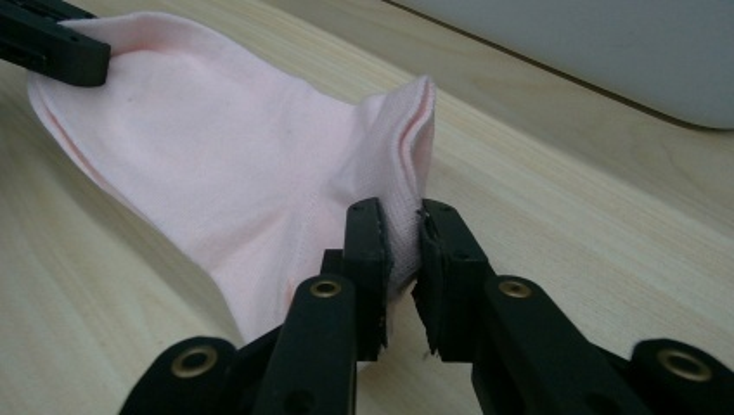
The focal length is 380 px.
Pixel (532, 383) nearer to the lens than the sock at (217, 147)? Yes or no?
yes
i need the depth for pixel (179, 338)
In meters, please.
0.141 meters.
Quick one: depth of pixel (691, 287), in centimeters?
13.4 centimeters from the camera.
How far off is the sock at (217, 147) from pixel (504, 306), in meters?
The distance is about 0.129 meters.
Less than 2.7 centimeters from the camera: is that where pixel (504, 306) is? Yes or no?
no
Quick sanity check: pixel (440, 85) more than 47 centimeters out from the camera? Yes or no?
no
